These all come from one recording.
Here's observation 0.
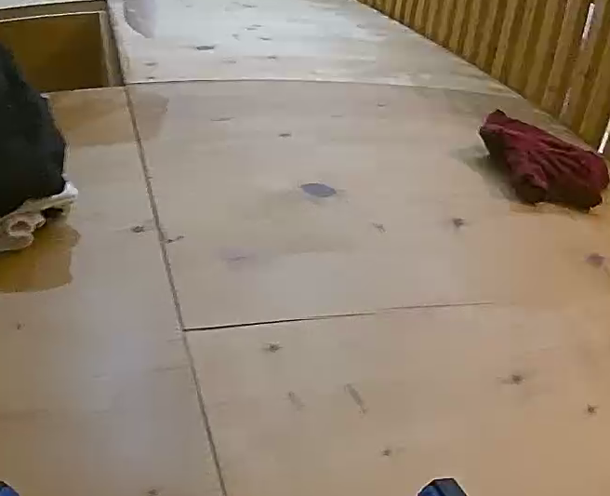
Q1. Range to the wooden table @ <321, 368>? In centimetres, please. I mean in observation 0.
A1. 35.6 centimetres.

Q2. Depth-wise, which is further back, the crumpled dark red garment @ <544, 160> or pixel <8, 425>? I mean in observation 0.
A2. The crumpled dark red garment @ <544, 160>.

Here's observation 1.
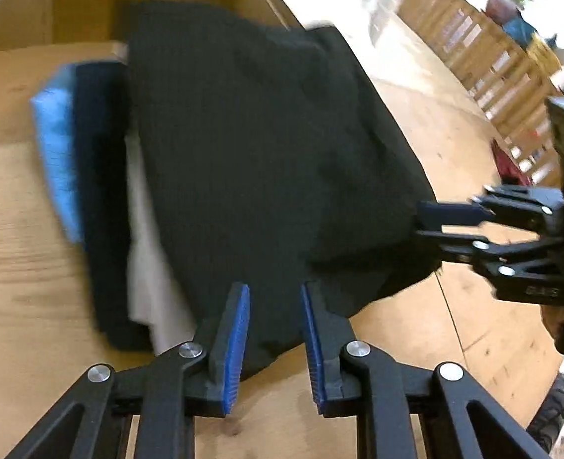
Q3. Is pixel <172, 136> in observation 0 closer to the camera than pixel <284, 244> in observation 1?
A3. No.

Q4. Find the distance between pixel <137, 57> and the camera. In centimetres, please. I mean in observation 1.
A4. 14.6 centimetres.

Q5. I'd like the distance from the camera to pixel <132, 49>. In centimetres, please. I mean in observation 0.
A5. 86.9 centimetres.

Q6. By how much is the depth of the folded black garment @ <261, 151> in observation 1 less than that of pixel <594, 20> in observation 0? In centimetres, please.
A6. 60.9 centimetres.

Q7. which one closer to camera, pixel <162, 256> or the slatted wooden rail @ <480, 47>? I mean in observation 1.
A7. Pixel <162, 256>.

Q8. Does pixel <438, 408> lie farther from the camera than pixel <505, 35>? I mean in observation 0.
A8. No.

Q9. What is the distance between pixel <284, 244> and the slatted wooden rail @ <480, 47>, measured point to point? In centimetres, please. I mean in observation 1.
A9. 111.1 centimetres.

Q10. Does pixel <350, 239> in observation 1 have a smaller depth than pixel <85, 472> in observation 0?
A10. Yes.

